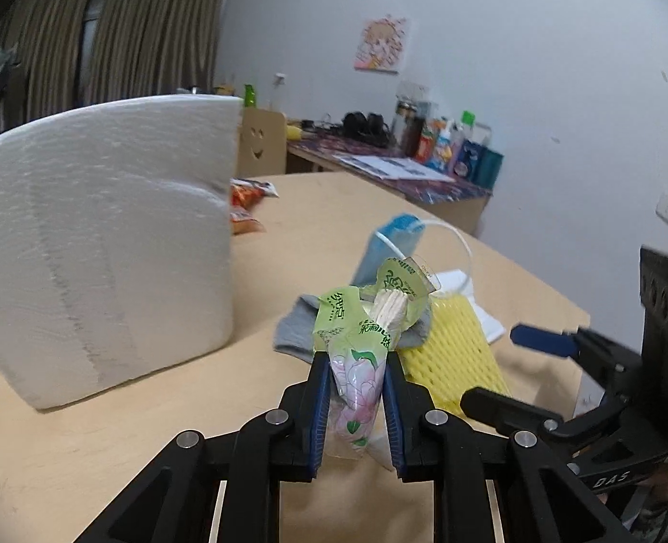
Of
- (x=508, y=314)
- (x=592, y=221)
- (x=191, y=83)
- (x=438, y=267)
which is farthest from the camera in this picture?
(x=191, y=83)

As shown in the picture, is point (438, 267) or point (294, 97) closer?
point (438, 267)

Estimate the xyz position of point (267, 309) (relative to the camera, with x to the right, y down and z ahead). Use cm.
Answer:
(-5.4, 3.1, 23.6)

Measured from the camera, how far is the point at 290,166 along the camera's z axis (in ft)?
3.084

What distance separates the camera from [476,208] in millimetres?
921

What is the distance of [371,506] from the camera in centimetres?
11.8

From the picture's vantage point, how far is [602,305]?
70.8 centimetres

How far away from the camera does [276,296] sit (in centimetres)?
25.2

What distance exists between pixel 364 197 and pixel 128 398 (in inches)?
18.51

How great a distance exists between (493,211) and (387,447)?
3.458 ft

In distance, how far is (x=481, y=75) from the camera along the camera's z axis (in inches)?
32.92

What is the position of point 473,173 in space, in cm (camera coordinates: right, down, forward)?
(49.2, -35.6, 93.6)

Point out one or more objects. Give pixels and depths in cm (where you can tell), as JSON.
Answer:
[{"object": "wooden table", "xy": [112, 453]}, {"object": "green tissue pack", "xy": [360, 334], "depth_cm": 11.4}]

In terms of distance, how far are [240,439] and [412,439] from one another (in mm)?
46

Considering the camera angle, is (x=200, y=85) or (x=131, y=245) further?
(x=200, y=85)

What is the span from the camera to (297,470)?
0.206 feet

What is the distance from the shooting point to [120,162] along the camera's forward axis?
92mm

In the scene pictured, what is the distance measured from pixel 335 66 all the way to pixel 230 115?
163.8 centimetres
